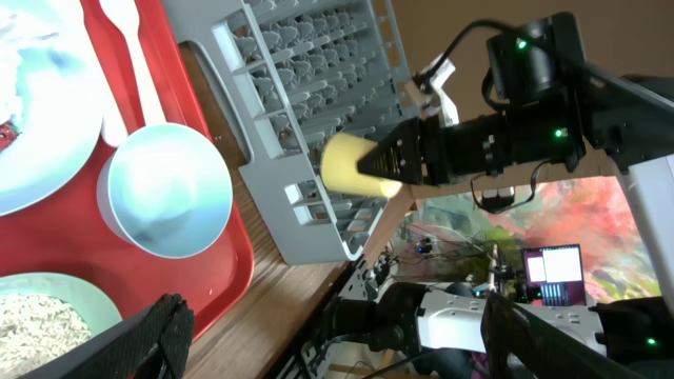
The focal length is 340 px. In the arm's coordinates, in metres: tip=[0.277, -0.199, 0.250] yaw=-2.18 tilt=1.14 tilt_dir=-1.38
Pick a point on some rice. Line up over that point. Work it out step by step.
Rice: pixel (43, 326)
Spot straight below the gripper: (19, 287)
Offset right in the picture: about 0.018 m
Offset up in the picture: about -0.028 m
Picture right, in the arm's axes = (cos(yaw), sin(yaw)) = (cos(-2.18), sin(-2.18)) = (-0.572, -0.820)
Picture up, in the arm's axes = (-sin(yaw), cos(yaw)) = (0.820, -0.572)
Move = offset right * picture right + offset up * picture up = 0.018 * (-0.572, -0.820) + (-0.028) * (0.820, -0.572) = (-0.033, 0.001) m
New position = tip + move = (0.277, -0.199) + (-0.033, 0.001) = (0.244, -0.198) m
Length of the move = sqrt((-0.033)^2 + 0.001^2) = 0.033 m
Lined up before moving (within 0.02 m)? 0.033 >= 0.02, so no
